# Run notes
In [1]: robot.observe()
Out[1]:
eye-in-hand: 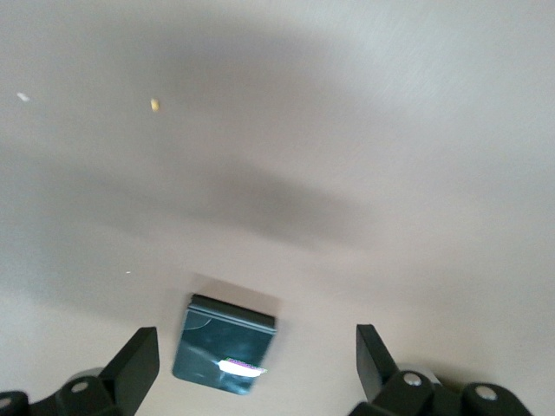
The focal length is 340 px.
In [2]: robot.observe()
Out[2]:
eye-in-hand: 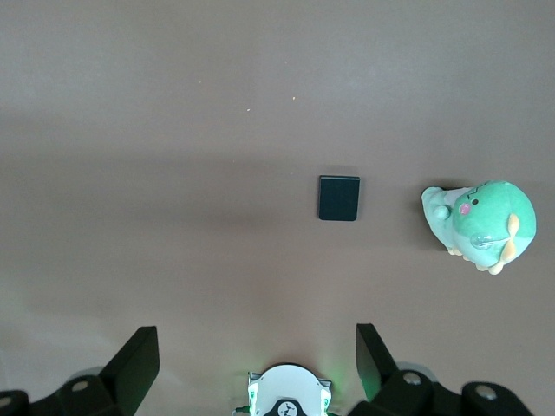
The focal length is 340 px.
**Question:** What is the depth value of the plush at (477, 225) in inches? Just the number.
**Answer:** 18.1

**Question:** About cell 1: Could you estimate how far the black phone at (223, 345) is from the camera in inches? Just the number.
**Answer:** 10.6

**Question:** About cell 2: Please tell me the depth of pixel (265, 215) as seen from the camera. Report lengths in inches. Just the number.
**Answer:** 25.7

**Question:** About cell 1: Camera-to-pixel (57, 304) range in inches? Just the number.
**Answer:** 10.8

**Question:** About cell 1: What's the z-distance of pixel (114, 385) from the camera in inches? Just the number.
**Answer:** 4.4

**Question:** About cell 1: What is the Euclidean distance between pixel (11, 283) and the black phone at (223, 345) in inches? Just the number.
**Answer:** 7.0

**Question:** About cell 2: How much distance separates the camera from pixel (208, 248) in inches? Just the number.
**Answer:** 27.0

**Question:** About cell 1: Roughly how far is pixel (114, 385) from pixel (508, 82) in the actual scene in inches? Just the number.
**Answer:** 9.2

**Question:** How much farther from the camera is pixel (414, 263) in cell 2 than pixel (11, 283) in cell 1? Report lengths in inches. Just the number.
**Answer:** 15.2

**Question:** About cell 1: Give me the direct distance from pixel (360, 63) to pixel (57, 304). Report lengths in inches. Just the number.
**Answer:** 11.5

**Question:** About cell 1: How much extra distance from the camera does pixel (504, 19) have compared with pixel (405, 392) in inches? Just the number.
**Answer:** 2.9

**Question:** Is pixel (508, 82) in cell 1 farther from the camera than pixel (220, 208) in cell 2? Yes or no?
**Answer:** No.

